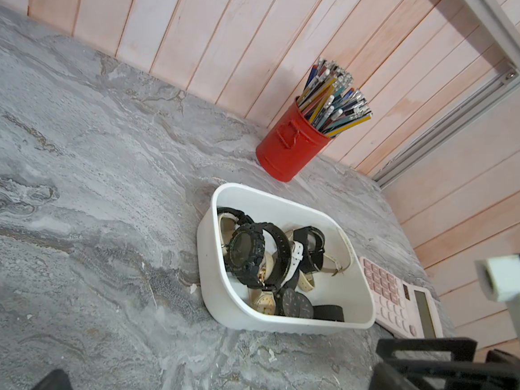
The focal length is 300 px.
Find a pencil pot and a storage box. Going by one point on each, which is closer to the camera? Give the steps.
Pencil pot: at (292, 143), depth: about 50.4 cm
Storage box: at (343, 289), depth: about 42.9 cm
Comparison: 42.9 < 50.4
Closer to the camera: storage box
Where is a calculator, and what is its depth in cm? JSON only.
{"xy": [408, 315], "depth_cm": 50.1}
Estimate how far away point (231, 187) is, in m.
0.371
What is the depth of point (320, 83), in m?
0.449
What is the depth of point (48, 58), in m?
0.418
